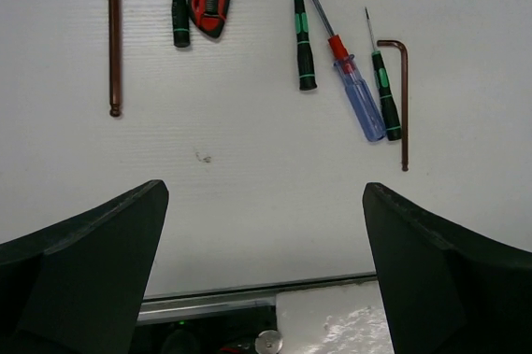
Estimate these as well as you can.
Which direction, left or right, would the thicker green-banded handle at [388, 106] travel in this view if relocated to the gripper's other side?

left

If the thicker green-banded handle were shoved to the right across the picture, would it head toward the edge or the middle?

the edge

